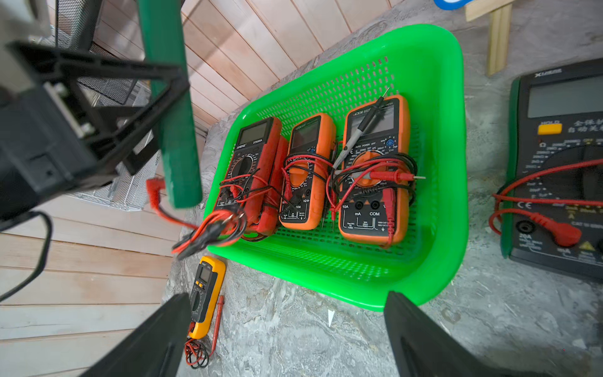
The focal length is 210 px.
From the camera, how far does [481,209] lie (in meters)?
0.214

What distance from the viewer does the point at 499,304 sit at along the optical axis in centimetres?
18.5

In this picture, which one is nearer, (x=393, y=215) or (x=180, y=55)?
(x=180, y=55)

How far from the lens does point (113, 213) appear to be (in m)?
0.629

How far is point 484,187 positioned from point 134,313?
86.2 cm

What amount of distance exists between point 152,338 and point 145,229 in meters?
0.747

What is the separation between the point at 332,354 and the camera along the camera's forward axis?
0.864ft

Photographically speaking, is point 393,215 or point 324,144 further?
point 324,144

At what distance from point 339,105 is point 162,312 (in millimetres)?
323

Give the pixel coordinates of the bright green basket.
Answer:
[434, 162]

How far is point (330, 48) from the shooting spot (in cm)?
47.7

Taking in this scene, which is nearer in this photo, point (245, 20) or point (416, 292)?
point (416, 292)

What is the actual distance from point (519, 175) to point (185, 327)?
0.263m

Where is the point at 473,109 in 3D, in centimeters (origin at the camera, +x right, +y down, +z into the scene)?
(21.6, -8.3, 24.6)

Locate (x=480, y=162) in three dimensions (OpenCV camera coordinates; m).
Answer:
(0.206, -0.023, 0.226)

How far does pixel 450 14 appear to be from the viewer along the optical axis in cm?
30.4

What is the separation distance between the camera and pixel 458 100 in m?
0.170

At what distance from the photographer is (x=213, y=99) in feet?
2.345
